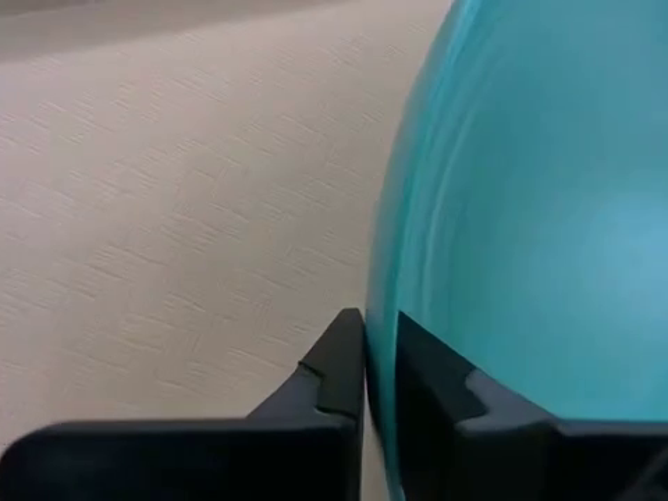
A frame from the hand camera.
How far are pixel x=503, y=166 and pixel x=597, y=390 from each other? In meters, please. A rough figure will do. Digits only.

0.08

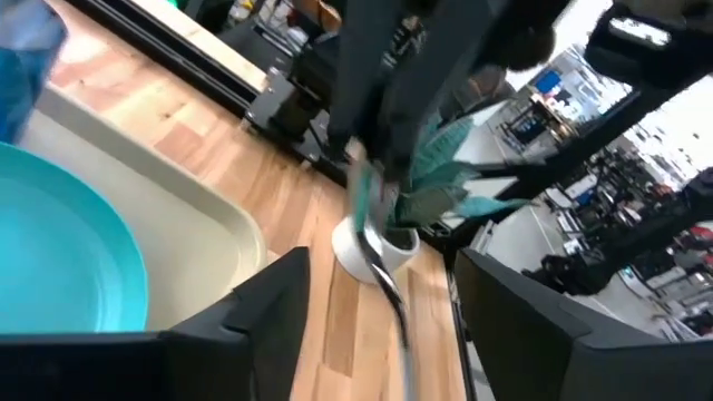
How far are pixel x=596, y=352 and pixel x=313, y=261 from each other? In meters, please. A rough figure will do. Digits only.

0.42

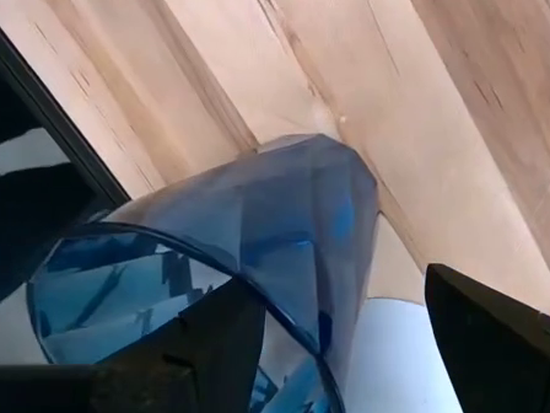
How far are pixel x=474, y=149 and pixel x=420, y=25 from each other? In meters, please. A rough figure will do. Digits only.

0.05

